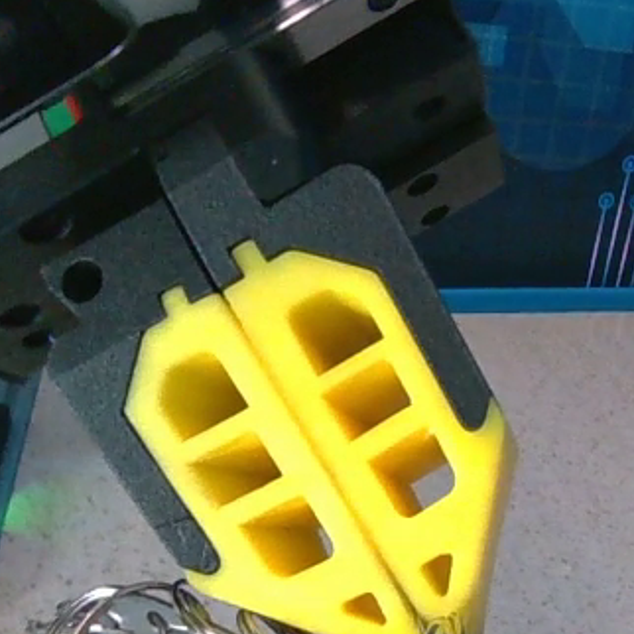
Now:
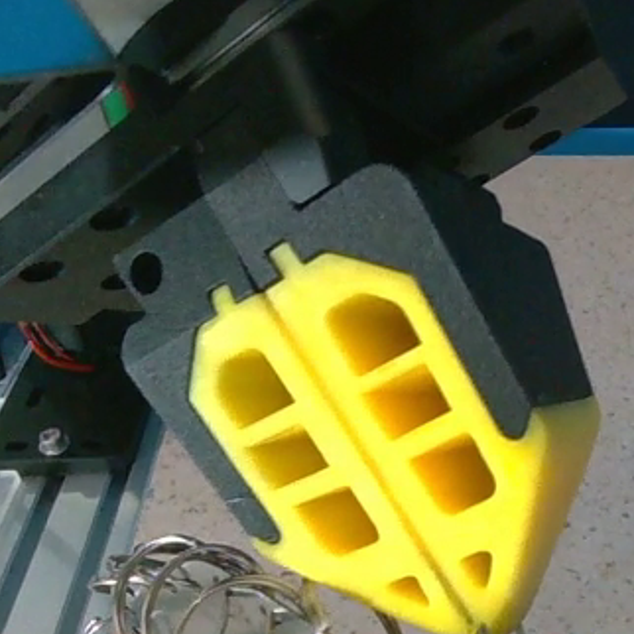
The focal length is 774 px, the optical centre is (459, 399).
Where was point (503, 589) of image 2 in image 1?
moved
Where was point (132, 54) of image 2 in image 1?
moved
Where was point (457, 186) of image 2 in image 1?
moved
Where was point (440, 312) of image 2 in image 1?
moved
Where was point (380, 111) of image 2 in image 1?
moved
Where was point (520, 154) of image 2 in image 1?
moved
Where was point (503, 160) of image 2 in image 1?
moved
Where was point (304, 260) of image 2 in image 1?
moved
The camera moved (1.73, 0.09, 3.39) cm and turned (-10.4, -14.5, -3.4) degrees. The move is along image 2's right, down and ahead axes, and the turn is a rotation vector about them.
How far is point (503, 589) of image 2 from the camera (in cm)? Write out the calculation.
Same point in image 1: it moved, so can't triangulate
Depth by eye: about 11.1 cm
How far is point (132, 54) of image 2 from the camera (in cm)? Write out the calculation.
Same point in image 1: it moved, so can't triangulate
Depth by eye: about 10.5 cm
